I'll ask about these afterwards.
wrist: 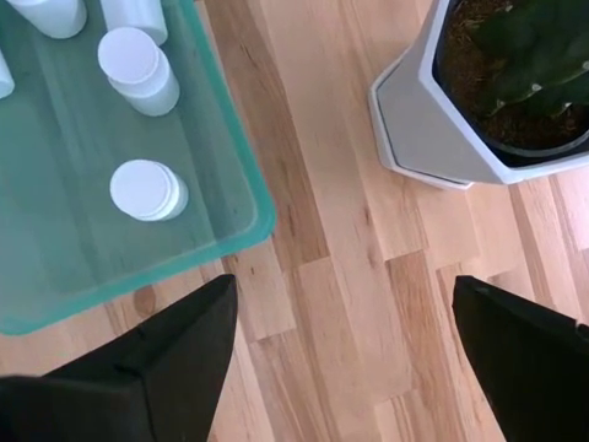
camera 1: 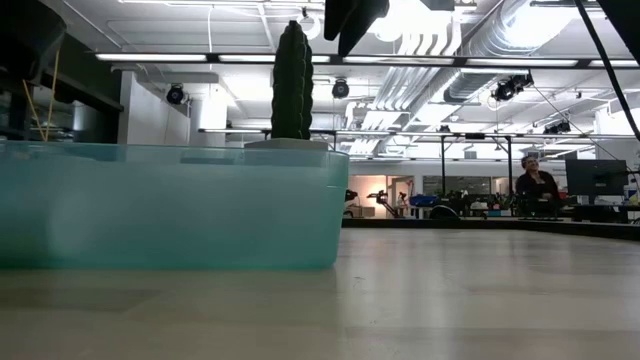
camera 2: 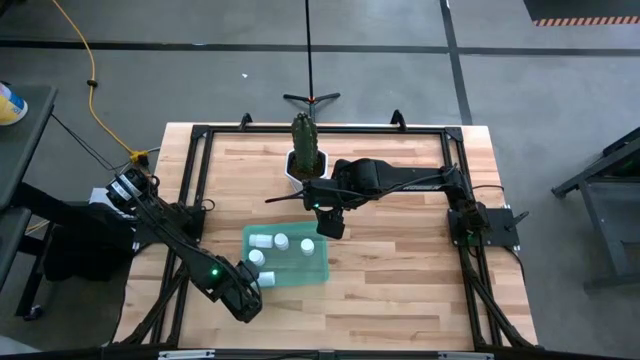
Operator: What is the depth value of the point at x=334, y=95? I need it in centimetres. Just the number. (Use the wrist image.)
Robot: 33.9
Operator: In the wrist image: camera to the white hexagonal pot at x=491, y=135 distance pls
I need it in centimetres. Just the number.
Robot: 22.7
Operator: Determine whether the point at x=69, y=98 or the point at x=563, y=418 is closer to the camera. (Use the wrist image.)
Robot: point at x=563, y=418
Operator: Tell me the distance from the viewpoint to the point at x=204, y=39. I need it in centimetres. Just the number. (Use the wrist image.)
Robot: 32.2
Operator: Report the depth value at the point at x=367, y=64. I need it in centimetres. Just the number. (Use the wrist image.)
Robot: 34.2
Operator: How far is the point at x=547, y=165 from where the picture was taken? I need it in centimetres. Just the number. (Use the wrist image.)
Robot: 21.2
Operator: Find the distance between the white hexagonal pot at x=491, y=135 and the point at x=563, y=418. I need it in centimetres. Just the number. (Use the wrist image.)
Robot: 19.5
